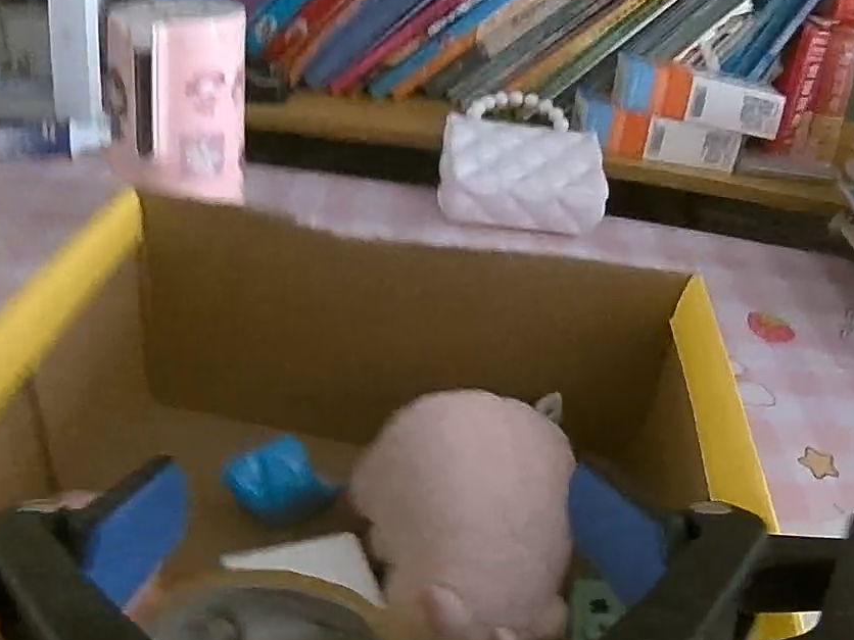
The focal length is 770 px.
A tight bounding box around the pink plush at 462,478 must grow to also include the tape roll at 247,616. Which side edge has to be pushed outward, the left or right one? left
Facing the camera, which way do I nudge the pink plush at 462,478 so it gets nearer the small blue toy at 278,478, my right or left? right
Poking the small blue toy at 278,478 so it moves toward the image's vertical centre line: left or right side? left
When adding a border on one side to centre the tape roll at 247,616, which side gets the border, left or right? left
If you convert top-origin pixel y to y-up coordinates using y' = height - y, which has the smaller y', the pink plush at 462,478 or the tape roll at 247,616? the tape roll
